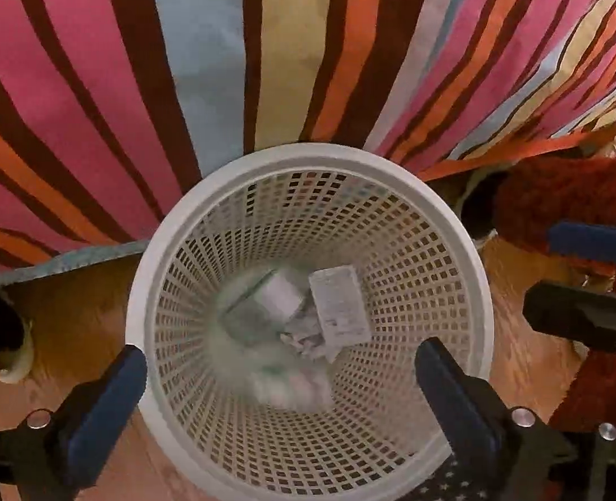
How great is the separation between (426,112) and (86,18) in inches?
8.45

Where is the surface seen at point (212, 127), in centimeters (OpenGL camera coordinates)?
(-4.7, 6.1, -16.1)

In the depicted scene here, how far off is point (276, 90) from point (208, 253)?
14.0 cm

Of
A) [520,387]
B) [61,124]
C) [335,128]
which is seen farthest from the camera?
[520,387]

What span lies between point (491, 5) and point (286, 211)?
215mm

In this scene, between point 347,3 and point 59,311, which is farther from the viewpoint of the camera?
point 59,311

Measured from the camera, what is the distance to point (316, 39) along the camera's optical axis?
0.13 metres

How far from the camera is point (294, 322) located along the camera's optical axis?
39.5 cm

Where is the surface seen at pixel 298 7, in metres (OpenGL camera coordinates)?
(-0.002, 0.095, -0.112)

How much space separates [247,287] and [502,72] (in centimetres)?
32.4

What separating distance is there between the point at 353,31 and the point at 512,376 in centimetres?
54.7

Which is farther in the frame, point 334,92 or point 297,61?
point 334,92

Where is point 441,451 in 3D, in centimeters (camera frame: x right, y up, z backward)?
(9.6, -13.8, -20.0)

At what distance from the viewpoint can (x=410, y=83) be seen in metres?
0.18

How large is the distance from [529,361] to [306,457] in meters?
0.46

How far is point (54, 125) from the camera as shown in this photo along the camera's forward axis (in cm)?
10.9

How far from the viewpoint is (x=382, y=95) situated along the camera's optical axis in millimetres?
186

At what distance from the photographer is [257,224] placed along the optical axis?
0.923 feet

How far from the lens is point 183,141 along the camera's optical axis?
0.16 metres

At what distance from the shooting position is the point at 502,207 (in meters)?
0.41

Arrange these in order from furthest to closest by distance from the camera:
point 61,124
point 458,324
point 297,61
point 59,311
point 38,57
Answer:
point 59,311 > point 458,324 > point 297,61 > point 61,124 > point 38,57

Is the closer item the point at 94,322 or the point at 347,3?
the point at 347,3

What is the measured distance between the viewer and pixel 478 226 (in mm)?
465
